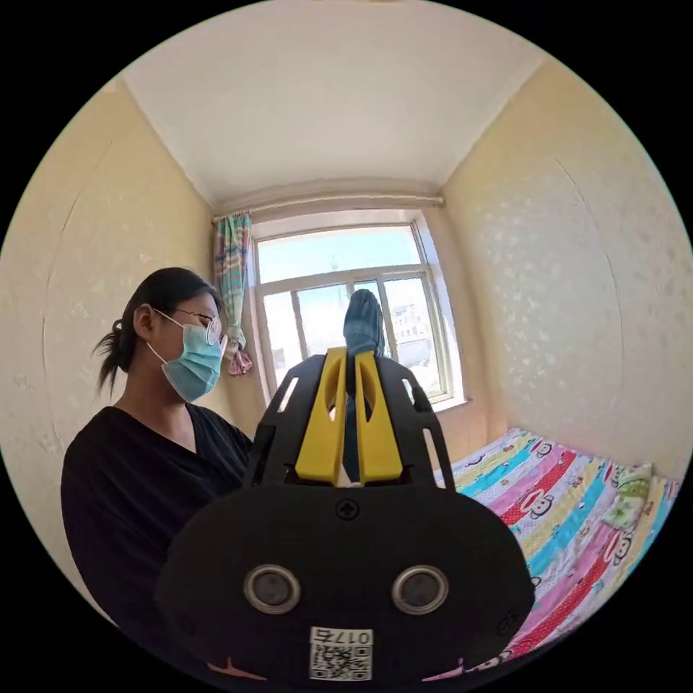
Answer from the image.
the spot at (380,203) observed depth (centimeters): 177
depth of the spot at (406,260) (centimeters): 210
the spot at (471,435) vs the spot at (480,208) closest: spot at (480,208)
